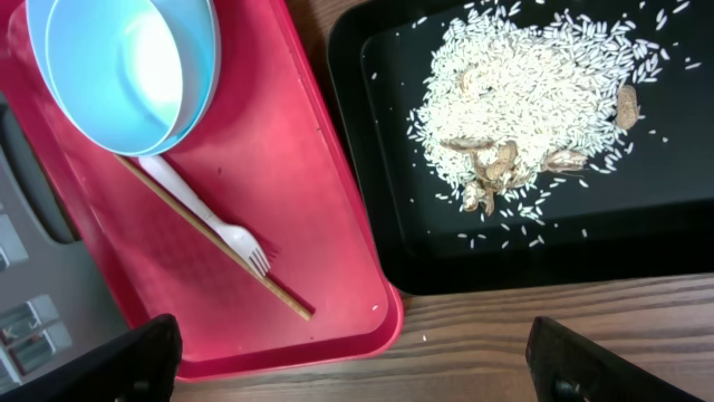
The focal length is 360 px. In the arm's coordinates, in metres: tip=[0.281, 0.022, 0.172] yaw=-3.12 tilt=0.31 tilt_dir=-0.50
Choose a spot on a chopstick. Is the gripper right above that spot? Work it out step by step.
Chopstick: at (147, 180)
Spot straight below the gripper: (421, 183)
Error right in the picture ≈ -0.248 m
Error up in the picture ≈ -0.015 m
Picture right, in the arm's axes = (cos(yaw), sin(yaw)) = (cos(-3.12), sin(-3.12)) = (-1.000, -0.022)
Picture up, in the arm's axes = (-sin(yaw), cos(yaw)) = (0.022, -1.000)
Move = error right × picture right + error up × picture up = -0.248 × (-1.000, -0.022) + (-0.015) × (0.022, -1.000) = (0.248, 0.020) m
New position = tip + move = (0.281, 0.022) + (0.248, 0.020) = (0.529, 0.042) m
Distance to move = √(0.248² + 0.020²) = 0.249 m
Lined up (within 0.02 m)? 0.249 ≥ 0.02, so no
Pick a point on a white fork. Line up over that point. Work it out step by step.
White fork: at (237, 236)
Spot straight below the gripper: (421, 183)
Error right in the picture ≈ -0.157 m
Error up in the picture ≈ -0.059 m
Picture right, in the arm's axes = (cos(yaw), sin(yaw)) = (cos(-3.12), sin(-3.12)) = (-1.000, -0.022)
Picture up, in the arm's axes = (-sin(yaw), cos(yaw)) = (0.022, -1.000)
Move = error right × picture right + error up × picture up = -0.157 × (-1.000, -0.022) + (-0.059) × (0.022, -1.000) = (0.156, 0.062) m
New position = tip + move = (0.281, 0.022) + (0.156, 0.062) = (0.437, 0.084) m
Distance to move = √(0.156² + 0.062²) = 0.168 m
Already lined up (within 0.02 m)? 0.168 ≥ 0.02, so no
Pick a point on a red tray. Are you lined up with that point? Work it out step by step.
Red tray: at (259, 160)
Spot straight below the gripper: (421, 183)
Error right in the picture ≈ -0.133 m
Error up in the picture ≈ 0.010 m
Picture right, in the arm's axes = (cos(yaw), sin(yaw)) = (cos(-3.12), sin(-3.12)) = (-1.000, -0.022)
Picture up, in the arm's axes = (-sin(yaw), cos(yaw)) = (0.022, -1.000)
Move = error right × picture right + error up × picture up = -0.133 × (-1.000, -0.022) + 0.010 × (0.022, -1.000) = (0.133, -0.007) m
New position = tip + move = (0.281, 0.022) + (0.133, -0.007) = (0.414, 0.015) m
Distance to move = √(0.133² + (-0.007)²) = 0.133 m
Lined up (within 0.02 m)? 0.133 ≥ 0.02, so no
